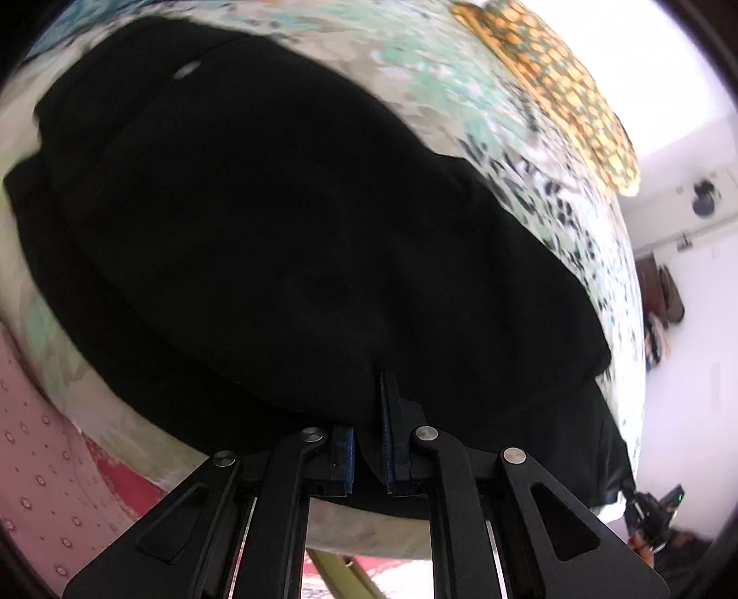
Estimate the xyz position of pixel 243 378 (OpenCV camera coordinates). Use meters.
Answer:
(-0.046, 0.028, 0.098)

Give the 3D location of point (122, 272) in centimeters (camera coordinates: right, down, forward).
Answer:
(-10.4, -1.4, 8.8)

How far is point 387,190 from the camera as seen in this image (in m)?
0.14

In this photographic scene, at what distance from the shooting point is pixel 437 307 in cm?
14.0

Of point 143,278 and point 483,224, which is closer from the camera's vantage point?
point 143,278

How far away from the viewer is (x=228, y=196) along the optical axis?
11.1 centimetres

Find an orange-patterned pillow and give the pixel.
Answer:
[567,92]

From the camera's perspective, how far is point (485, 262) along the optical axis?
15.9 centimetres

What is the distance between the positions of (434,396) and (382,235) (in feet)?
0.27

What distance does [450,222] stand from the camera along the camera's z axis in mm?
157

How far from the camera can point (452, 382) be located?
0.450 feet

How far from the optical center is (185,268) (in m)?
0.10

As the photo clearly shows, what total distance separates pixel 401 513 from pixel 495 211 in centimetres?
20.1

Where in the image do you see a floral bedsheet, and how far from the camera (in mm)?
(415,69), 300 mm

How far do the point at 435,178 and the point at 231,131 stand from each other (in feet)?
0.39

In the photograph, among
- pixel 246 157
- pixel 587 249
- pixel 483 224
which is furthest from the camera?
pixel 587 249

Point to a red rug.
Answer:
(129, 488)

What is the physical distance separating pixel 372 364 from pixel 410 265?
0.177 feet

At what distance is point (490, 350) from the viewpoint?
147 mm

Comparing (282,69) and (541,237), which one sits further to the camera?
(541,237)
